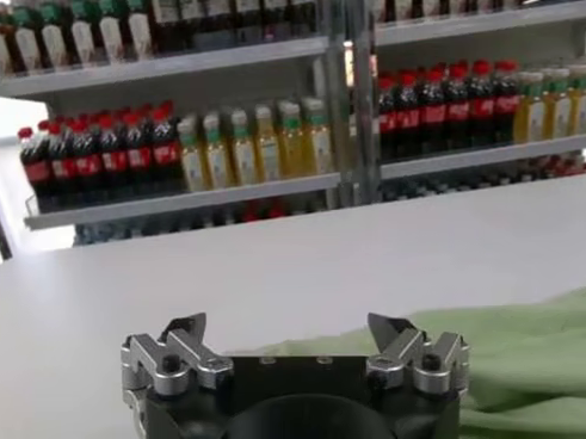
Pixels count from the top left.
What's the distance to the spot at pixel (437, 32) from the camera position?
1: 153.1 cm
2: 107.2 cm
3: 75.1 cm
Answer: 2
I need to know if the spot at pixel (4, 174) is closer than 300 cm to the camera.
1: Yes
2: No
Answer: 1
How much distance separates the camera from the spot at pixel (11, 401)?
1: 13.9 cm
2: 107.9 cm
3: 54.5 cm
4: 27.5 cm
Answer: 4
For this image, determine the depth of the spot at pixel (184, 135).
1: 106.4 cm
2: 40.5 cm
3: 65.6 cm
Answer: 1
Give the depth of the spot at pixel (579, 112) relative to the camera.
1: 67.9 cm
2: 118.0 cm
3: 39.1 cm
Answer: 2
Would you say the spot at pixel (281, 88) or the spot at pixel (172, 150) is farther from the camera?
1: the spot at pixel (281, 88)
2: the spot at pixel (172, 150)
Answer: 1
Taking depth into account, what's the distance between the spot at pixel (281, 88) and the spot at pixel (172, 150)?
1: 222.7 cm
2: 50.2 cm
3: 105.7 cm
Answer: 2
